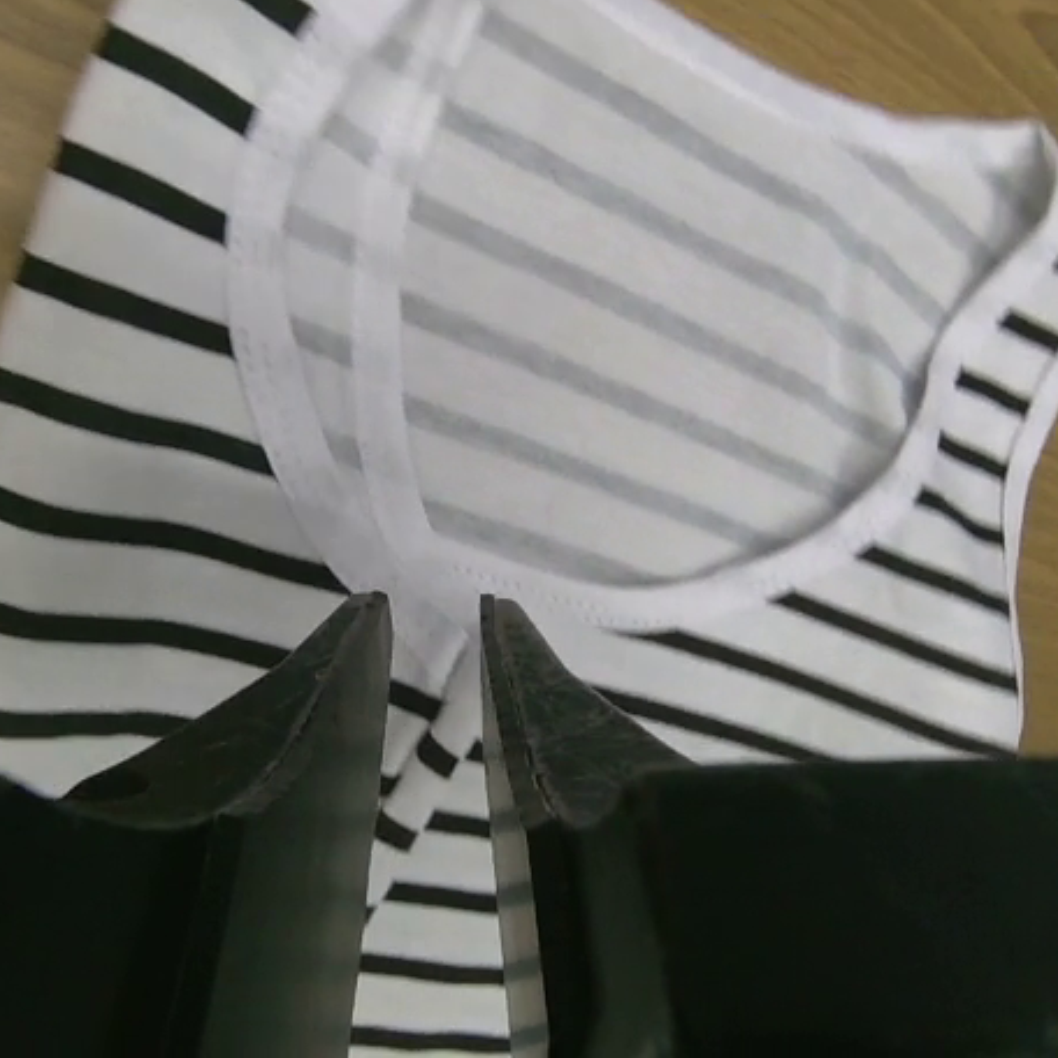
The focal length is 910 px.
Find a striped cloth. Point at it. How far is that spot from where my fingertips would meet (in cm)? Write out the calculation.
Where the fingertips would meet: pixel (432, 613), depth ≈ 14.9 cm
Striped cloth: pixel (448, 281), depth ≈ 17.6 cm
Ahead = object depth - fingertip depth = 17.6 - 14.9 = 2.7 cm
Right of the fingertips ≈ 0.2 cm
Down from the fingertips ≈ -6.1 cm
Total distance = √(ahead² + right² + down²) = √(2.7² + 0.2² + (-6.1)²) = 6.7 cm
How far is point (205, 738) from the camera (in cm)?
8.7
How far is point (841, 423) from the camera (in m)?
0.217
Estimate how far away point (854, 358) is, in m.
0.214
